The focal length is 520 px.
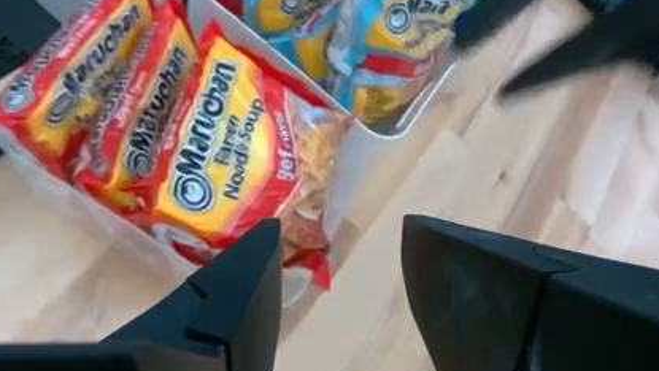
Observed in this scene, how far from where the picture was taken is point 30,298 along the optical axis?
30.4 centimetres

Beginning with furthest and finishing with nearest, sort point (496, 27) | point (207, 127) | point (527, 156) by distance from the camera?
point (527, 156)
point (207, 127)
point (496, 27)

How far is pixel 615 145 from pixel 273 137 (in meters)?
0.46

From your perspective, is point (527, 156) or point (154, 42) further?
point (527, 156)

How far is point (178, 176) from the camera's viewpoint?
9.87 inches

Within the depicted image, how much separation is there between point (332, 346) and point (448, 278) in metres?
0.30

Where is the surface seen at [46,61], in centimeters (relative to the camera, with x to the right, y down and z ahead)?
(-14.7, -6.5, 25.4)

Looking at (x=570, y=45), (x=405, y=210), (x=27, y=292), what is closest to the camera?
(x=570, y=45)

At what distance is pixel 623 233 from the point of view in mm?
541

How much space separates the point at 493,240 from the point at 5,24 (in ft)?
2.45

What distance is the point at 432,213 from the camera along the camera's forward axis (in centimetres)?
45.5

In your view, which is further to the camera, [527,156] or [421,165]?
[527,156]

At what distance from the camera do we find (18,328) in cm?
29.6

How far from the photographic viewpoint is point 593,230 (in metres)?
0.53

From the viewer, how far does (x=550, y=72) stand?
19.9cm

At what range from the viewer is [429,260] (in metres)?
0.09

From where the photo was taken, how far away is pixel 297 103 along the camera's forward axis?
313 millimetres

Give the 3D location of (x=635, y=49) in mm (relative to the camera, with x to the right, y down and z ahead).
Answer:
(114, -51, 196)

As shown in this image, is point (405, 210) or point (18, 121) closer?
point (18, 121)

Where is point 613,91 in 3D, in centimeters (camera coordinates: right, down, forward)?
(34.2, -11.5, 63.5)

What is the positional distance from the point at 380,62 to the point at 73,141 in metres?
0.20

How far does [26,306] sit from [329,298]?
202 mm

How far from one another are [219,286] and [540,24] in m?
0.66
